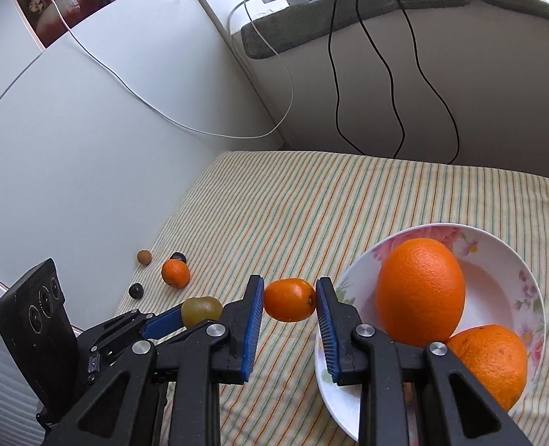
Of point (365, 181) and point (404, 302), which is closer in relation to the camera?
point (404, 302)

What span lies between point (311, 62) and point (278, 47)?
73 mm

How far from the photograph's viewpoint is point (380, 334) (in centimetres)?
7.4

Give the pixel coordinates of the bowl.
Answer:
(525,273)

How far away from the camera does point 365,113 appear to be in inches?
15.30

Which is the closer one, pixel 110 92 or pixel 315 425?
pixel 315 425

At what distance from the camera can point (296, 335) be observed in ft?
0.673

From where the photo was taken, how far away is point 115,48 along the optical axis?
26.4 centimetres

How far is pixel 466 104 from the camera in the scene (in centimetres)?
26.5

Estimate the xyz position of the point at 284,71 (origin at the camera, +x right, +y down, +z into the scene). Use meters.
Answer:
(0.016, -0.293, 0.410)

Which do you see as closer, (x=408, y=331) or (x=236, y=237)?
(x=408, y=331)

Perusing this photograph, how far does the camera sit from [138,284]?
0.336 meters

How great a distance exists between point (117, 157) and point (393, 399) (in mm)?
434

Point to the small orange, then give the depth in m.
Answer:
(289, 300), 0.117 m

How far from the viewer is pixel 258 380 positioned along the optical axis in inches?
7.48

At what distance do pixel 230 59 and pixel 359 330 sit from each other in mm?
549

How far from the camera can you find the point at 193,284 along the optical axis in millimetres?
303

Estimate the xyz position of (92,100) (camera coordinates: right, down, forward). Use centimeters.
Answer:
(-28.9, -18.9, 27.0)

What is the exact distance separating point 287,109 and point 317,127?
78mm
